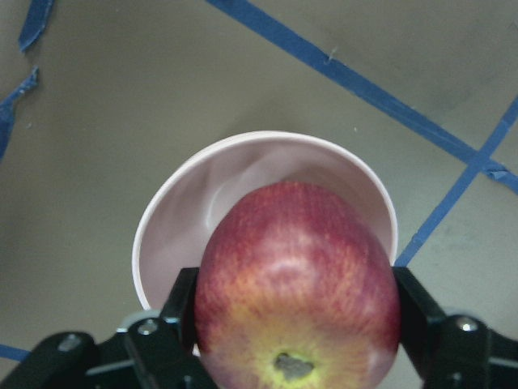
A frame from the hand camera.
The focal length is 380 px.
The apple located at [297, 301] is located 2 inches from the end effector's fingertips.
